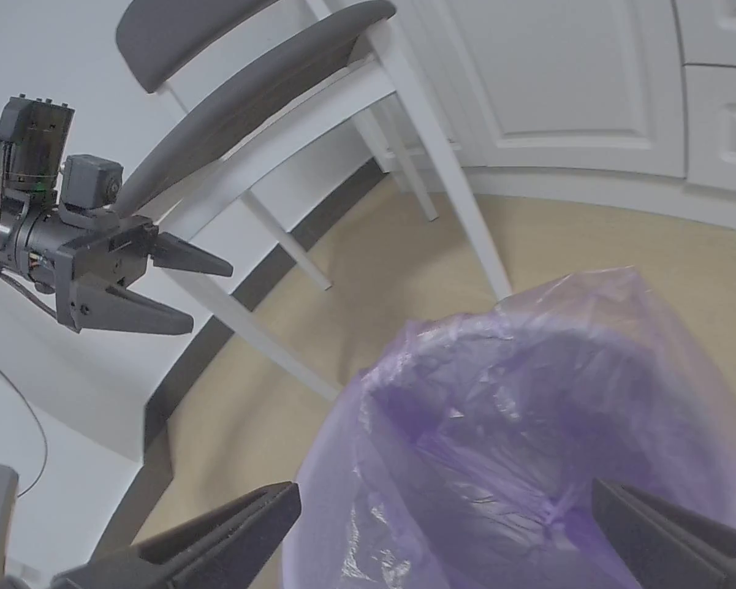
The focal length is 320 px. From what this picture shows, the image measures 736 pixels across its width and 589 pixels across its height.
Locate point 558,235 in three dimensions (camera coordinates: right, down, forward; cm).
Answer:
(34.5, -11.8, 51.5)

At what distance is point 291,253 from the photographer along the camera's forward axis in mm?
786

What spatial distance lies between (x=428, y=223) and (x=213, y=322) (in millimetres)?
733

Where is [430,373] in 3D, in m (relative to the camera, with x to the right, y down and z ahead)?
(0.039, 0.050, 0.195)

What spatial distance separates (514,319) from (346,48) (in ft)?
1.04

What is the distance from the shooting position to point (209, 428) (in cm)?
76.2

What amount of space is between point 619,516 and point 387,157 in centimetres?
96.0

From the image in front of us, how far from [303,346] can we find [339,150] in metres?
0.71

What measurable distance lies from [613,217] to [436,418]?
0.53 metres

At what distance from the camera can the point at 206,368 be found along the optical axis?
1.01 metres

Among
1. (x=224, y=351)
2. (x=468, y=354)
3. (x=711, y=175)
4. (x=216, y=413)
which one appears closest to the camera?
(x=468, y=354)

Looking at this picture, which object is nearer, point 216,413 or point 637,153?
point 637,153

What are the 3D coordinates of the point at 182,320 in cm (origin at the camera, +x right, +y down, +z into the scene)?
(-11.1, 1.3, 18.1)

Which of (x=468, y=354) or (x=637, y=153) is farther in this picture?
(x=637, y=153)

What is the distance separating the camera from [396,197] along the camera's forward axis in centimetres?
101.4

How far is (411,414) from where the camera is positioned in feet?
0.67

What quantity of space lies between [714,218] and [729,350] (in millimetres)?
245

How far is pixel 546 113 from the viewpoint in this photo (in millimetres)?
444

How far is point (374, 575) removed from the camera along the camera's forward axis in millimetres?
146

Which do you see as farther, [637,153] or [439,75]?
[439,75]

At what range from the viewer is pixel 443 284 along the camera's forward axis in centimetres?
60.6

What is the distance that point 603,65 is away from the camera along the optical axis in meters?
0.31

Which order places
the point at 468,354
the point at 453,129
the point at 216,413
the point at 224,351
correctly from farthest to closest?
1. the point at 224,351
2. the point at 216,413
3. the point at 453,129
4. the point at 468,354
